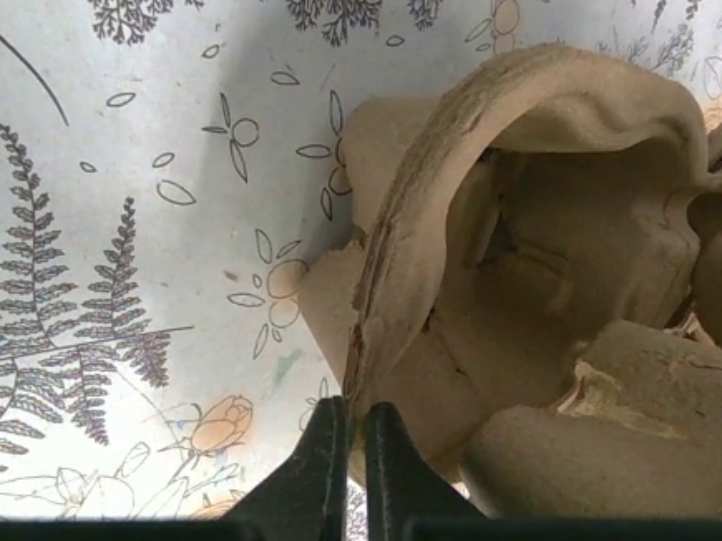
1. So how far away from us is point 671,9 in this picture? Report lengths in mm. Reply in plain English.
The camera's distance to point 671,9 comes out to 252 mm.
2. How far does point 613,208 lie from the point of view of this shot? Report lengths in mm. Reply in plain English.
Point 613,208 appears at a camera distance of 186 mm.
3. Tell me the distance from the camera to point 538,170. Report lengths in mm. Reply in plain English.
The distance from the camera to point 538,170 is 197 mm.
